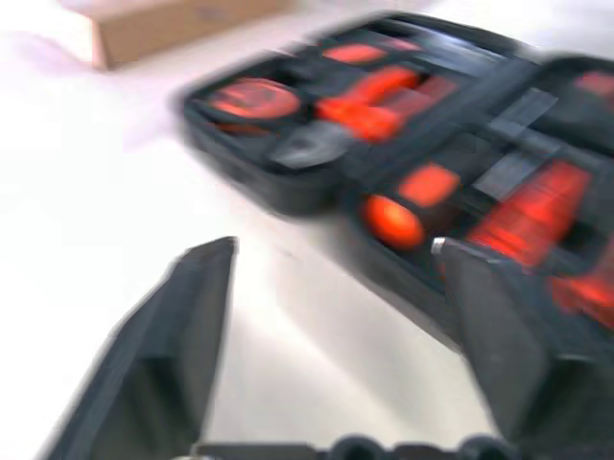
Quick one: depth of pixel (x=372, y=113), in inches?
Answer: 8.0 inches.
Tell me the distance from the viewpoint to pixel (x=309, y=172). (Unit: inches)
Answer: 7.0 inches.
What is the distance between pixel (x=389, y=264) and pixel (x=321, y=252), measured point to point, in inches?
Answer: 1.5 inches.
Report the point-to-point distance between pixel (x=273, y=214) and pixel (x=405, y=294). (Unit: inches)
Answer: 3.0 inches.
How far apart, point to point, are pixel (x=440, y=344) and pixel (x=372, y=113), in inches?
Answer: 4.9 inches.
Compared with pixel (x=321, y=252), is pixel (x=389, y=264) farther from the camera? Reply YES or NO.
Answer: NO.
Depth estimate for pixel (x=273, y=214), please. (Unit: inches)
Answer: 7.4 inches.
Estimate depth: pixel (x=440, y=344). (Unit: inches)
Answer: 5.5 inches.
